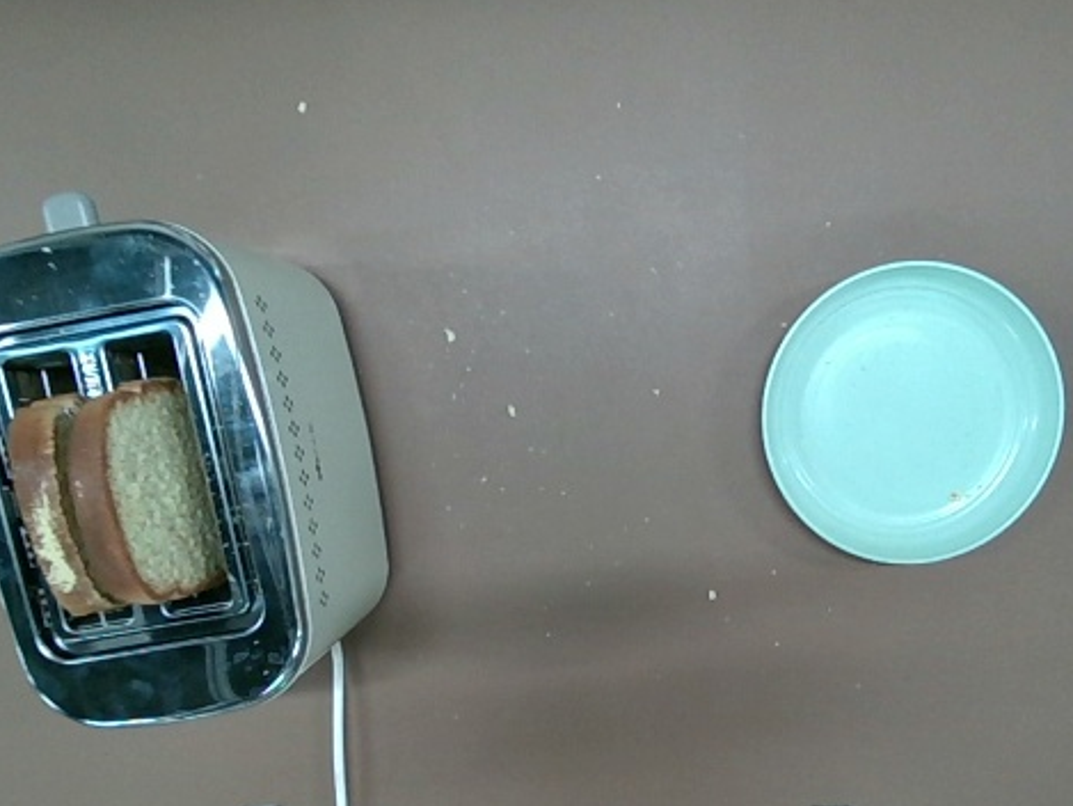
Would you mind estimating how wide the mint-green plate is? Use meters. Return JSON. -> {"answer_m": 0.199}
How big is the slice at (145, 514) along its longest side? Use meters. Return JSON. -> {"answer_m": 0.101}
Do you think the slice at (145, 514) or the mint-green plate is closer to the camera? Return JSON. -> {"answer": "slice"}
